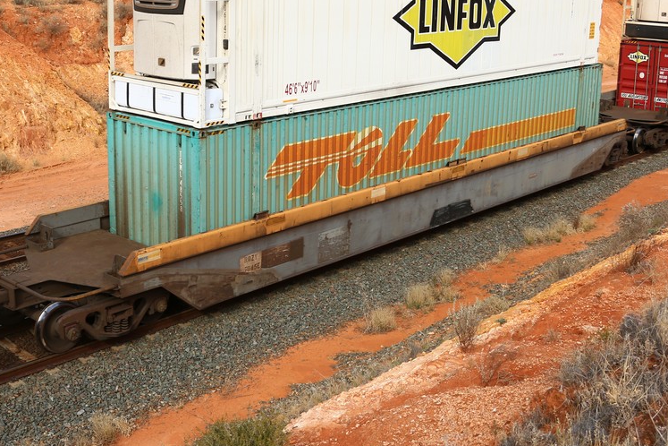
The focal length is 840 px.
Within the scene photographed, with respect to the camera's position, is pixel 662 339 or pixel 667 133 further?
pixel 667 133

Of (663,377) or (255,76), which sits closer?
(663,377)

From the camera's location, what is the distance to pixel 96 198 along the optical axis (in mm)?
15980

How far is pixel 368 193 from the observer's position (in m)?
11.8

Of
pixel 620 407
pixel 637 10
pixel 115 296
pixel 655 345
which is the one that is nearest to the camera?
pixel 620 407

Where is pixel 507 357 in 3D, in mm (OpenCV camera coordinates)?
(1434, 1111, 7232)

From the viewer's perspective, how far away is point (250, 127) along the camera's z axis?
33.3 ft

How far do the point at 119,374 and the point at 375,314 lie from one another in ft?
10.4

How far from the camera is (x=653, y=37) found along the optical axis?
1915 centimetres

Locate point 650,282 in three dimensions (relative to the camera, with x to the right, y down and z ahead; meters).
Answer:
(3.14, 0.58, 8.70)

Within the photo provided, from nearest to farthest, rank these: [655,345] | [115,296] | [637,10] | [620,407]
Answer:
[620,407] < [655,345] < [115,296] < [637,10]

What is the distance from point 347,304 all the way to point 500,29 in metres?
5.54

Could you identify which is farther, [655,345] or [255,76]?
[255,76]

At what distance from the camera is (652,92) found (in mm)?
19441

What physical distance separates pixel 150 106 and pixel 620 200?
936cm

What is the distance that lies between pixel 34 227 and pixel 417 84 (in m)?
5.75

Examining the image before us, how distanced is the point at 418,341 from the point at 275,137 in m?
3.06

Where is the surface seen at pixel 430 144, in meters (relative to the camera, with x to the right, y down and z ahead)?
(1.45, -1.19, 12.84)

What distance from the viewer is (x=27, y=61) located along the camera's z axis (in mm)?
20927

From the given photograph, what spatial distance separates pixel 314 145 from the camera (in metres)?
11.0

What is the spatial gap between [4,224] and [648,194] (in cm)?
1156

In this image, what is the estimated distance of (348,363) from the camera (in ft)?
30.5

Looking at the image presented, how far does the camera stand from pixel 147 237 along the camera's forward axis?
10.7m
